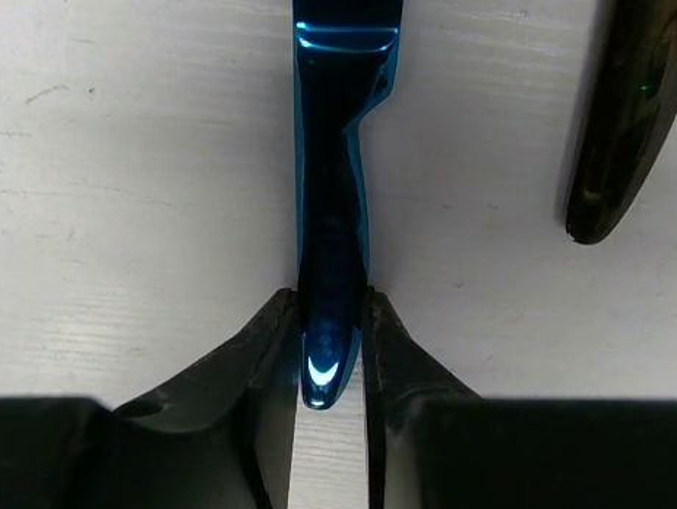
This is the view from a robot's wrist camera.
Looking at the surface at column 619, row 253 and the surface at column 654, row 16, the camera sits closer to the surface at column 654, row 16.
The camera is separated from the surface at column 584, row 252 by 13.3 cm.
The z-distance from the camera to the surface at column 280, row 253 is 14.2 cm.
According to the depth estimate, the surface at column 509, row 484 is 3.1 cm from the camera.
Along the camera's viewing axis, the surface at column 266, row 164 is 12.5 cm out.
